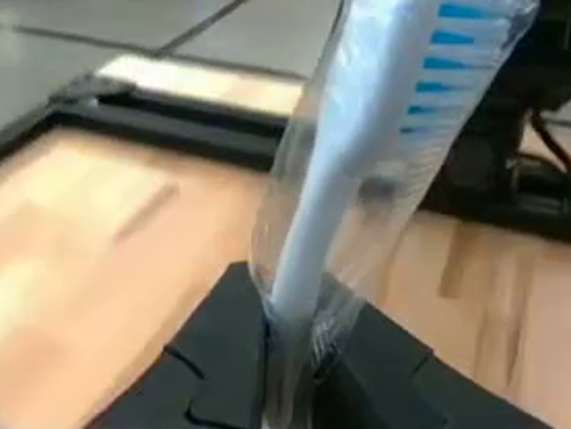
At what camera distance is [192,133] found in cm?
56.5

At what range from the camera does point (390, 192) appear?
0.087 m

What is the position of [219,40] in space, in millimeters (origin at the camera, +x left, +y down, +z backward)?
(314, -821, -3096)

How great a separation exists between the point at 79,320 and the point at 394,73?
0.348 metres

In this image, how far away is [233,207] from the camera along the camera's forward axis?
1.643ft

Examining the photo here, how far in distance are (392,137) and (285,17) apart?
347.0cm

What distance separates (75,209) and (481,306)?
0.943ft

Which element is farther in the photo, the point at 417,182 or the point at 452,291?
the point at 452,291

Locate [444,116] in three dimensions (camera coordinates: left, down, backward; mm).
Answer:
(-20, -12, -86)

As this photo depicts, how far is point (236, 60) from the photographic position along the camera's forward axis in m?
2.911

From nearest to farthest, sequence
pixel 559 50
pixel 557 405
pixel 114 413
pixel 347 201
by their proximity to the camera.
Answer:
pixel 114 413, pixel 347 201, pixel 557 405, pixel 559 50

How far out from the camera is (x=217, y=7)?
11.575 ft

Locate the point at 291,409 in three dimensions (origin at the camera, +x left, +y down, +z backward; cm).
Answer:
(-0.1, 2.6, -9.3)

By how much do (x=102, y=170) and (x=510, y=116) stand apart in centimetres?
30.9

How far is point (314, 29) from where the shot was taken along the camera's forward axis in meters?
3.266

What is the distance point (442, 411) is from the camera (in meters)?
0.064

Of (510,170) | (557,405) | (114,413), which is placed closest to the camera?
(114,413)

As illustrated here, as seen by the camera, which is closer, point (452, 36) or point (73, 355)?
point (452, 36)

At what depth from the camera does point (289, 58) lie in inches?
116.17

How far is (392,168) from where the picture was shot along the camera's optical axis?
3.38 inches

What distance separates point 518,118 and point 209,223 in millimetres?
226

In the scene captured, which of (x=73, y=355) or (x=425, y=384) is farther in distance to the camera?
(x=73, y=355)

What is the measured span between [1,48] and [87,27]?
459 millimetres
